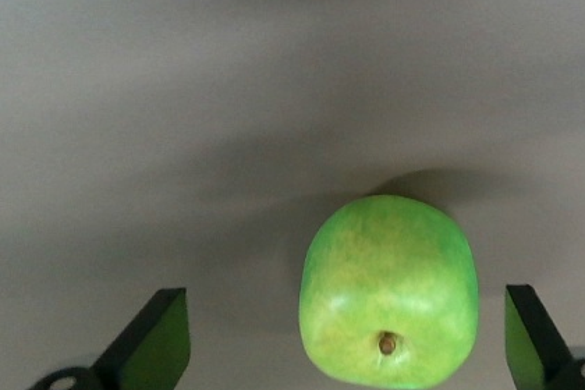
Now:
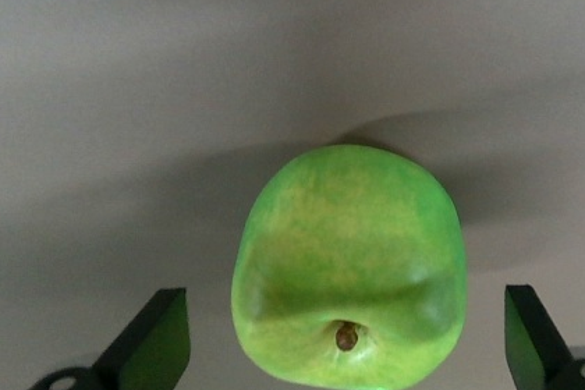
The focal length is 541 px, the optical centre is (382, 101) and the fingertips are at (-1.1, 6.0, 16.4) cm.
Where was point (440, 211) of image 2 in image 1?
[457, 247]
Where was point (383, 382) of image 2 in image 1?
[415, 380]
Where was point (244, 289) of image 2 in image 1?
[311, 307]
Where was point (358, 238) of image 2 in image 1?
[395, 268]
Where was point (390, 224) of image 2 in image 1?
[419, 258]
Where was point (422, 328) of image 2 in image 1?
[444, 336]
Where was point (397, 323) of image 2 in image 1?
[426, 333]
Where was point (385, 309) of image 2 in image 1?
[416, 322]
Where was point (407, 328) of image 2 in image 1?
[433, 336]
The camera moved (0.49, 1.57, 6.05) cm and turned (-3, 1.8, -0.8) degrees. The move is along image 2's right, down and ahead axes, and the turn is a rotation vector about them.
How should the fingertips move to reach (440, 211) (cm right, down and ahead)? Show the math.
In image 1: (457, 247)
Lens distortion: small
With the camera's turn undone = (457, 247) rotated by (3, -1.8, 0.8) degrees = (437, 217)
Shift in y = 217 − 211 = 6 px, too small to triangulate
Depth ≈ 18.8 cm
Right of the camera = (x − centre x) × depth / focal length = (440 − 382) × 18.8 / 541 = 2.0 cm
Down from the camera = (y − centre y) × depth / focal length = (211 − 101) × 18.8 / 541 = 3.8 cm
Offset = (right, down, depth) − fingertips = (2.0, 3.8, 18.8) − (-1.1, 6.0, 16.4) = (3.1, -2.2, 2.4) cm
Between the fingers? no
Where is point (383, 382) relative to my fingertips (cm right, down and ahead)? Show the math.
In image 1: (415, 380)
Lens distortion: small
With the camera's turn undone = (415, 380) rotated by (3, -1.8, 0.8) degrees = (394, 345)
Shift in y = 345 − 382 = -37 px
Pixels from centre = 345 − 101 = 244 px
Depth = (focal length × move down − pixels from centre × move ahead) / shift = (541 × 1.57 − 244 × 6.05) / (-37) = (849.37 − 1476.2) / (-37) = -626.83 / (-37) = 16.9 cm
Right of the camera = (x − centre x) × depth / focal length = (383 − 382) × 16.9 / 541 = 0.0 cm
Down from the camera = (y − centre y) × depth / focal length = (382 − 101) × 16.9 / 541 = 8.8 cm
Offset = (right, down, depth) − fingertips = (0.0, 8.8, 16.9) − (-1.1, 6.0, 16.4) = (1.1, 2.8, 0.5) cm
Between the fingers? no
